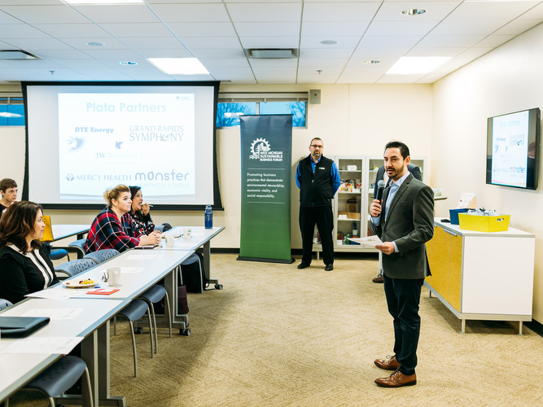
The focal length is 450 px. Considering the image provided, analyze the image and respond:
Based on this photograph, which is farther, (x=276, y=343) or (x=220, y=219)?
(x=220, y=219)

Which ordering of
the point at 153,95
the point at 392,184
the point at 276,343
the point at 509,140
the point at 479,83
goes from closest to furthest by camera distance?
1. the point at 392,184
2. the point at 276,343
3. the point at 509,140
4. the point at 479,83
5. the point at 153,95

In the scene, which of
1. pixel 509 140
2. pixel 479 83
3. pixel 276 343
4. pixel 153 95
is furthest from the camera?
pixel 153 95

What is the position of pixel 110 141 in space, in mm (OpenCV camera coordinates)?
(-2754, -1064, 7585)

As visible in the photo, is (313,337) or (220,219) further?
(220,219)

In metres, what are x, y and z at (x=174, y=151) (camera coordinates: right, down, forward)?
(-1.65, -0.88, 7.57)

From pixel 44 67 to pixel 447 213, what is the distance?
6.31m

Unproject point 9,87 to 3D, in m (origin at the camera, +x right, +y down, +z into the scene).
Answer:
(-4.58, -2.03, 7.74)

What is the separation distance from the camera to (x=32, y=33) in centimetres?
473

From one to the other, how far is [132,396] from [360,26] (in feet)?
12.5

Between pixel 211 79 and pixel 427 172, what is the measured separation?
3.88 m

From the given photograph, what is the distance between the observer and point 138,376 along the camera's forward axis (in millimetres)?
3159

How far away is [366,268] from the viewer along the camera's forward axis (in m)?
6.83

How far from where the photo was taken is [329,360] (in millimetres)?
3480

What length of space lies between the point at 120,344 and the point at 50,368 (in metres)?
1.69

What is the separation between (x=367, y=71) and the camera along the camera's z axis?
255 inches

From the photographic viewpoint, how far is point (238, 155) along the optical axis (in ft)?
25.3

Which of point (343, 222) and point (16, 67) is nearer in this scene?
point (16, 67)

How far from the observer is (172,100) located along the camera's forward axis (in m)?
7.49

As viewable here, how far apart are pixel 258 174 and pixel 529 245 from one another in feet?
13.5

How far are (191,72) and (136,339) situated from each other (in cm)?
424

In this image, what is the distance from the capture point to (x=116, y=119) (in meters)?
7.55

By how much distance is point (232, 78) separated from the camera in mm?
7126
